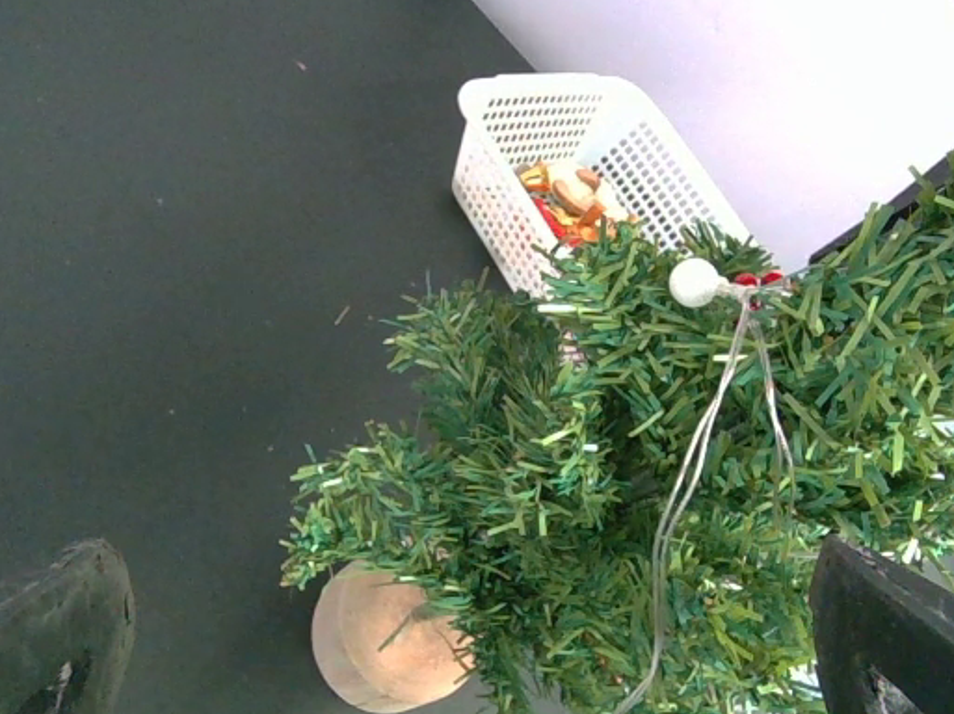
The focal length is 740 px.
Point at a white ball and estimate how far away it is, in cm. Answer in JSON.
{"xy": [694, 283], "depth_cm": 22.7}
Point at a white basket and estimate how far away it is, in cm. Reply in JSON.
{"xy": [599, 121], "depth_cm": 77.9}
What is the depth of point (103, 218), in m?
0.517
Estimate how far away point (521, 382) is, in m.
0.327
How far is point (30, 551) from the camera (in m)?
0.396
